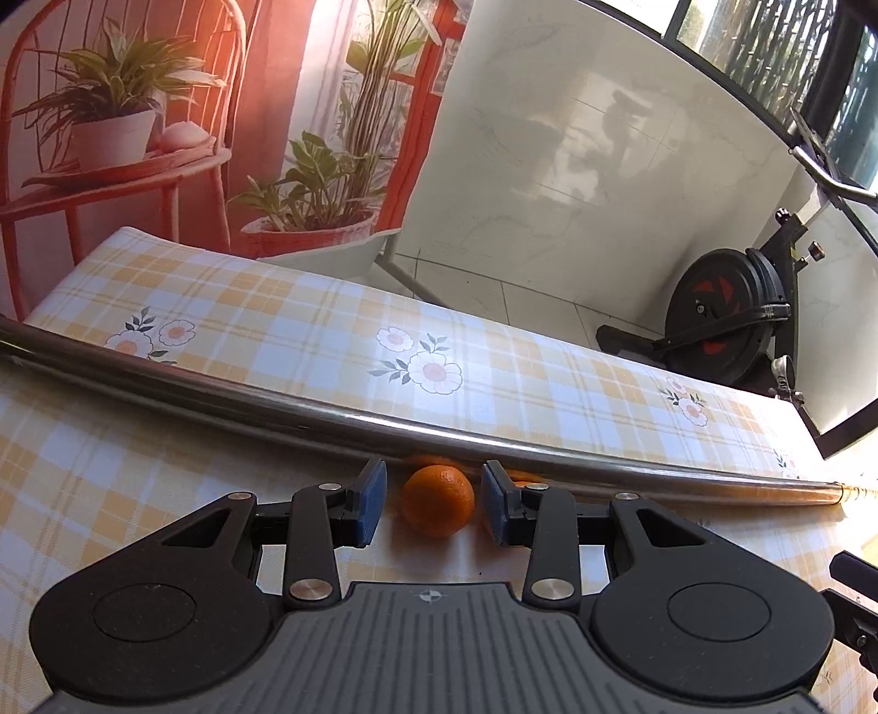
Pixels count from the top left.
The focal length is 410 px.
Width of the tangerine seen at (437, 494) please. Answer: Just about 3.5 centimetres.
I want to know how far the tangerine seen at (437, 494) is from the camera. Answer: I'd say 18.5 centimetres.
